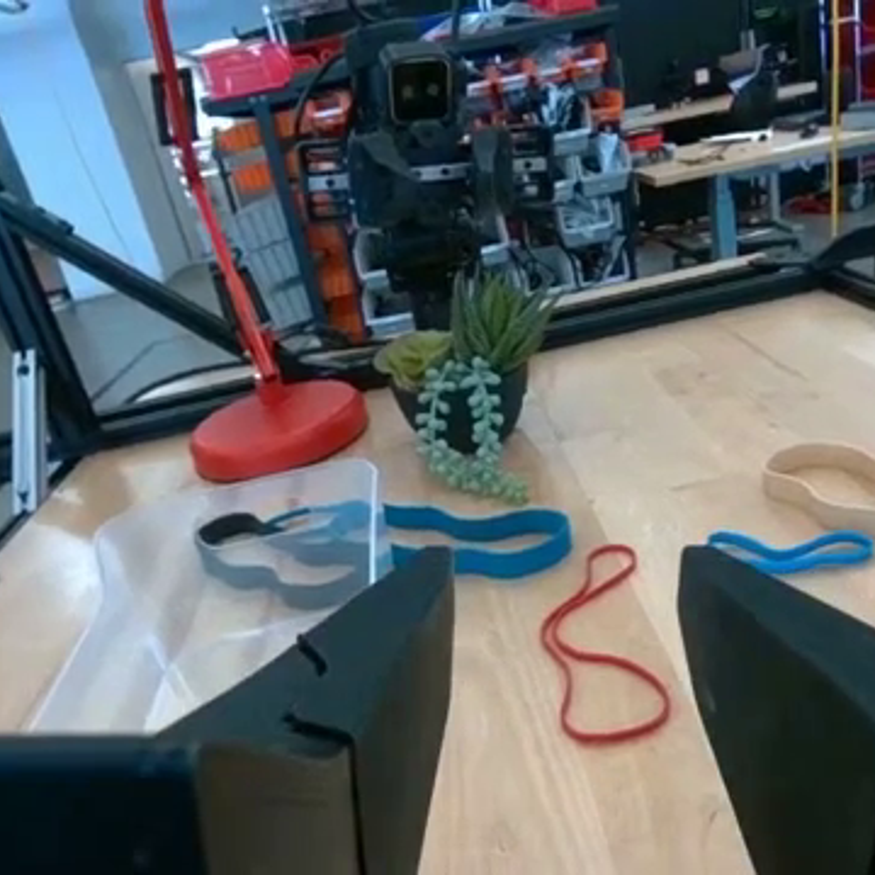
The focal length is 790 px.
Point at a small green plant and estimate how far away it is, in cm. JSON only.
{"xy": [421, 348], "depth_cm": 55.5}
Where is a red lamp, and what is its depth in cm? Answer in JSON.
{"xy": [297, 421], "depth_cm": 61.4}
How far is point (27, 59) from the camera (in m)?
4.679
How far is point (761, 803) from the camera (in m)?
0.082
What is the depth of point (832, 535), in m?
0.378
